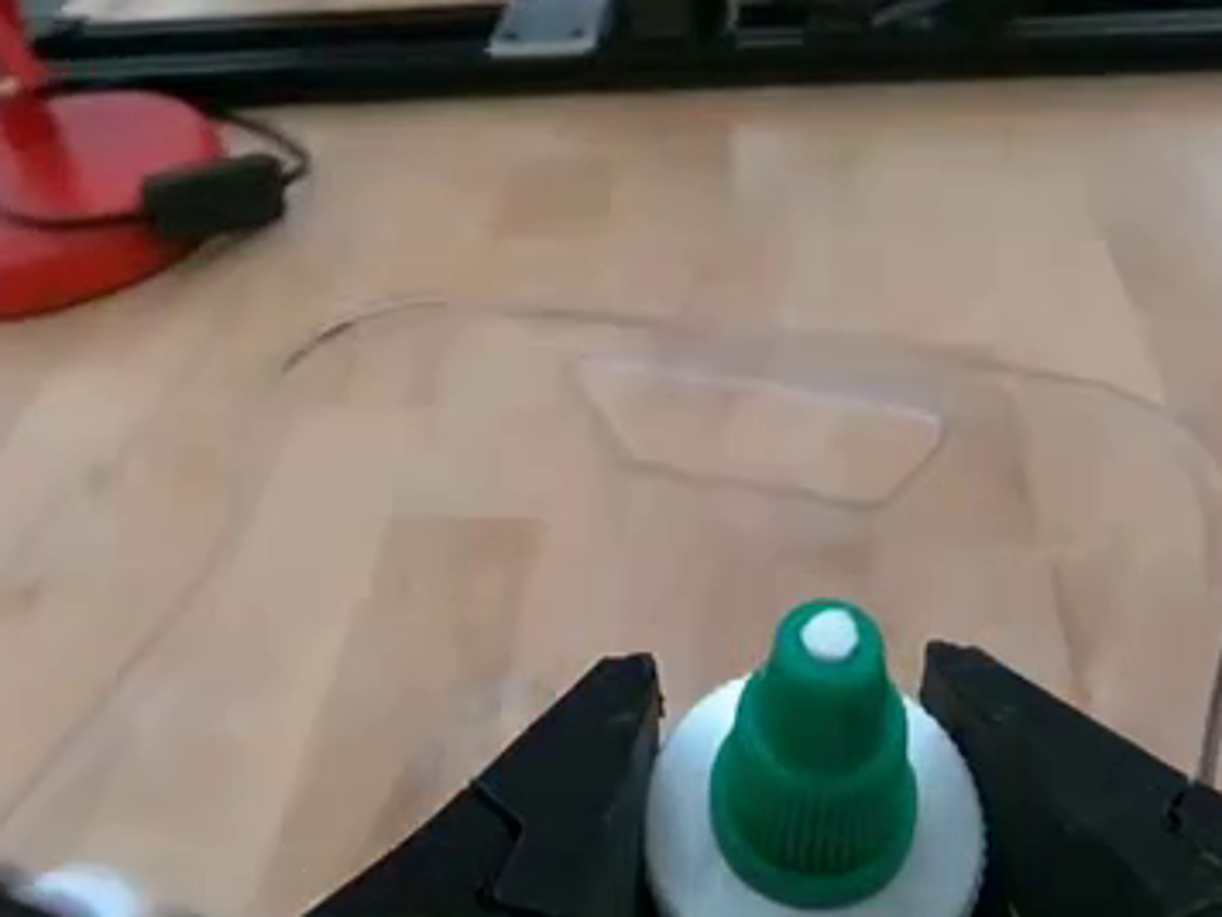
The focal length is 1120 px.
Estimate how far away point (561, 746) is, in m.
0.081
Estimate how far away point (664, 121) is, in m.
0.494
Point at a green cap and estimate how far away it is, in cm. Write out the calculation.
Position in the image: (815, 784)
Endpoints: (813, 602), (813, 904)
Size in the image = 904 - 602 = 302 px
Actual size ≈ 2.2 cm
Distance from the camera = focal length * actual size / size in the image = 1120 * 2.2 / 302 = 8.2 cm
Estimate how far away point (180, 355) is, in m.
0.390
